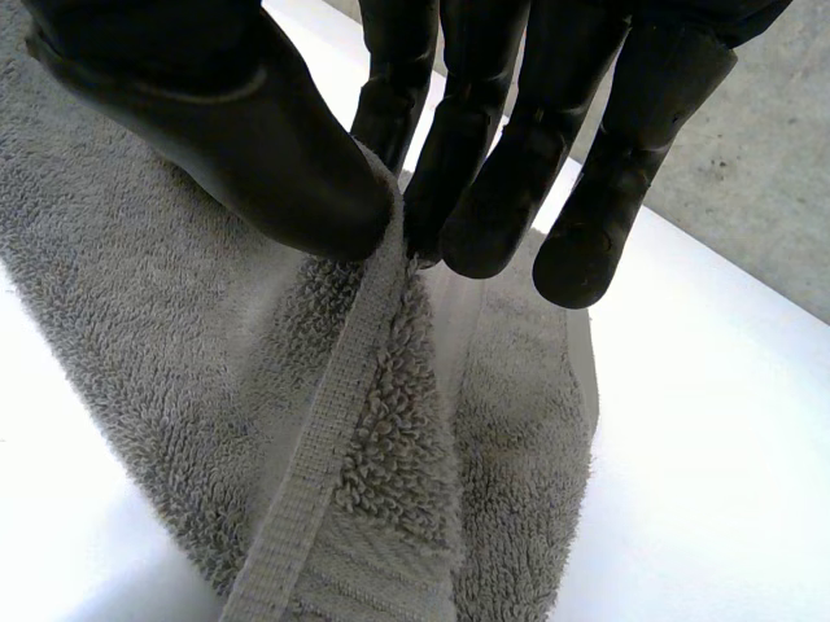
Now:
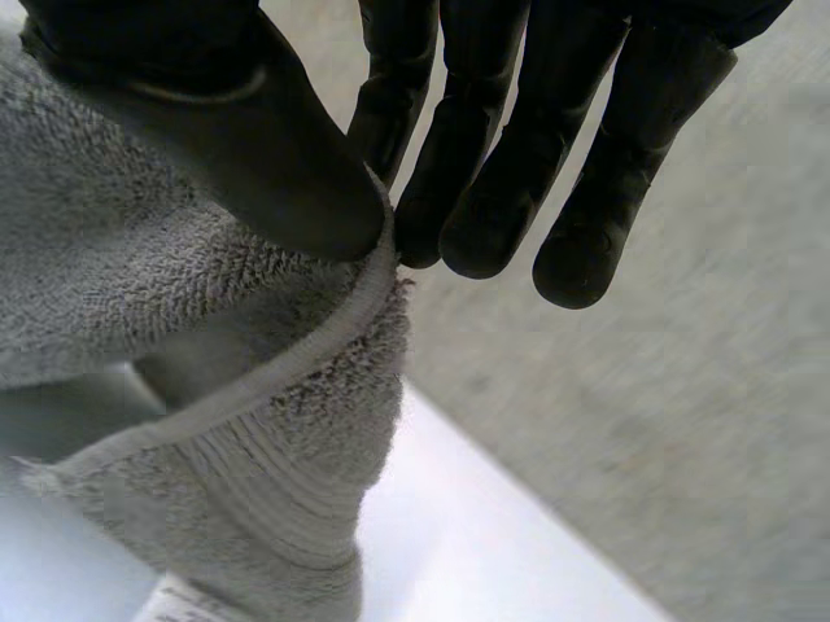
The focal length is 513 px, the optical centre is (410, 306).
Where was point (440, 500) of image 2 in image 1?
[696, 299]
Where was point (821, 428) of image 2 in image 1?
out of view
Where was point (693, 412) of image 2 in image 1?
out of view
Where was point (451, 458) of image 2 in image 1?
[692, 260]
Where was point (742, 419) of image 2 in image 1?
out of view
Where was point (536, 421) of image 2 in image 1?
[812, 207]
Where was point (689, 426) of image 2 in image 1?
out of view
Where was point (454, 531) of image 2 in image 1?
[726, 332]
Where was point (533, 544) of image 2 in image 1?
[826, 357]
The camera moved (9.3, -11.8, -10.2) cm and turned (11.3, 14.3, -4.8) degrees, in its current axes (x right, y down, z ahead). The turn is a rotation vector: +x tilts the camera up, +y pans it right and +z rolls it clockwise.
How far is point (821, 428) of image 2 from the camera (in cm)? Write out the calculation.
Same point in image 1: out of view, so can't triangulate
Depth by eye ≈ 55.8 cm
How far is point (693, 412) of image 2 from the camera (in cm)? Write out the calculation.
Same point in image 1: out of view, so can't triangulate
Depth by eye ≈ 61.0 cm
